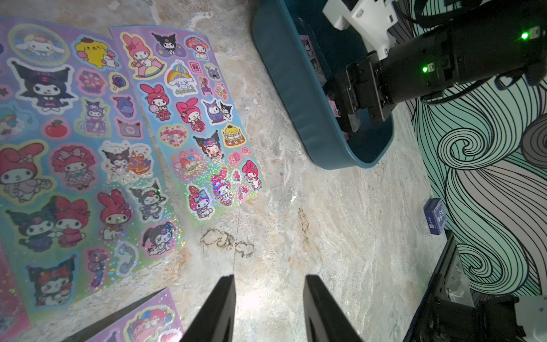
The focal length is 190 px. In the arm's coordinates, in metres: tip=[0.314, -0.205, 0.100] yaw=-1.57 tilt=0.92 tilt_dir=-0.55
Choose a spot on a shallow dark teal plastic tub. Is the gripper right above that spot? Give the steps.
Shallow dark teal plastic tub: at (333, 153)
Where the gripper would land: (210, 260)
Offset right in the picture ≈ 0.129 m
Offset up in the picture ≈ 0.108 m
Picture right, in the arm's axes = (cos(yaw), sin(yaw)) = (cos(-1.57), sin(-1.57)) = (0.001, -1.000)
Picture up, in the arm's axes = (-sin(yaw), cos(yaw)) = (1.000, 0.001)
Move = offset right * picture right + offset up * picture up = 0.129 * (0.001, -1.000) + 0.108 * (1.000, 0.001) = (0.108, -0.129) m
Target = tip + move = (0.314, -0.205) + (0.108, -0.129) = (0.422, -0.334) m
Length of the move = sqrt(0.108^2 + (-0.129)^2) = 0.168 m
Lined up (within 0.02 m)? 0.168 >= 0.02, so no
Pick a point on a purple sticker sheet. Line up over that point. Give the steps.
Purple sticker sheet: at (168, 58)
Where the gripper would land: (210, 260)
Offset right in the picture ≈ -0.056 m
Offset up in the picture ≈ 0.169 m
Picture right, in the arm's axes = (cos(yaw), sin(yaw)) = (cos(-1.57), sin(-1.57)) = (0.001, -1.000)
Picture up, in the arm's axes = (-sin(yaw), cos(yaw)) = (1.000, 0.001)
Move = offset right * picture right + offset up * picture up = -0.056 * (0.001, -1.000) + 0.169 * (1.000, 0.001) = (0.169, 0.056) m
Target = tip + move = (0.314, -0.205) + (0.169, 0.056) = (0.483, -0.149) m
Length of the move = sqrt(0.169^2 + 0.056^2) = 0.178 m
Lined up before moving (within 0.02 m)? 0.178 >= 0.02, so no
